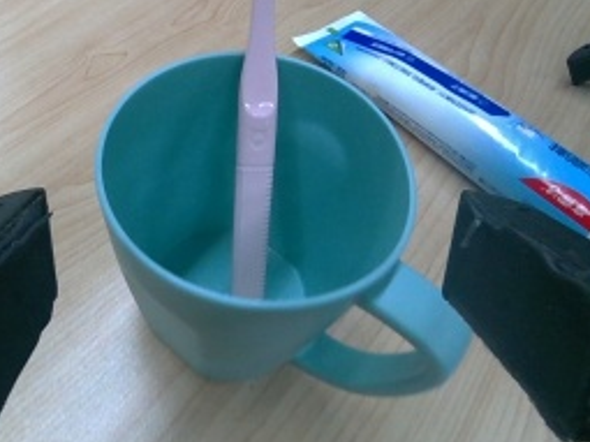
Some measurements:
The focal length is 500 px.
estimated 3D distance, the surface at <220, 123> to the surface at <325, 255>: 6.6 cm.
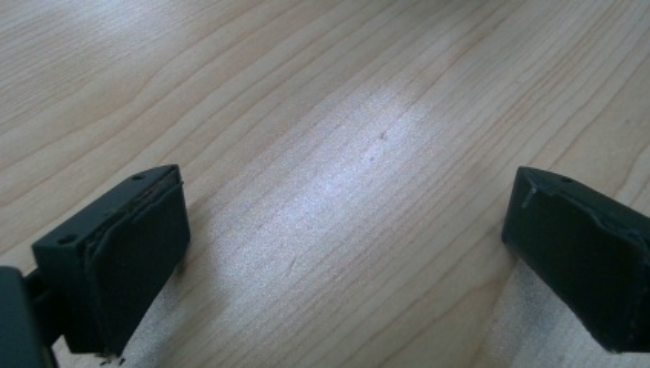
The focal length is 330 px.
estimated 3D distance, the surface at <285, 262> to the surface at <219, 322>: 2.3 cm.
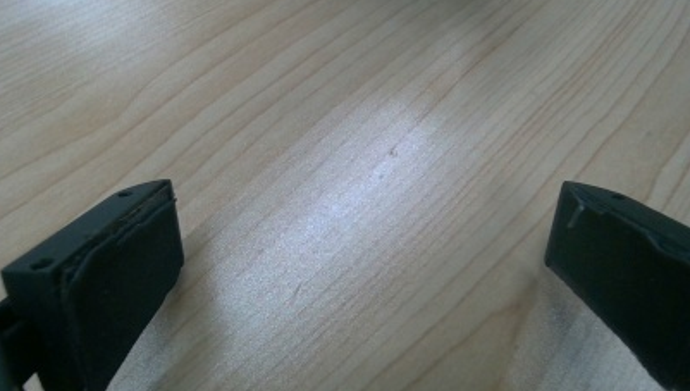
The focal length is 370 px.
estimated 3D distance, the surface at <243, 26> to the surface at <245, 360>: 11.3 cm.
